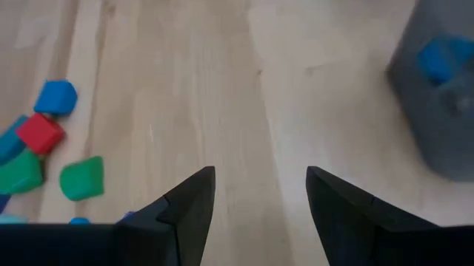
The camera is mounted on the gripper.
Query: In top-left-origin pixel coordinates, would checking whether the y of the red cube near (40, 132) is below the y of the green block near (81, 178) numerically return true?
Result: yes
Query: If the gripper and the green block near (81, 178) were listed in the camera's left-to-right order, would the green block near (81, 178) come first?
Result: yes
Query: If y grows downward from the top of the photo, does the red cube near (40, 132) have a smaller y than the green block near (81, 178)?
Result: yes
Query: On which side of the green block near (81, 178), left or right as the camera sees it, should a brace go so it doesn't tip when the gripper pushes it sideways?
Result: left
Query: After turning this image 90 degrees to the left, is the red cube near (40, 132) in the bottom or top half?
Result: bottom
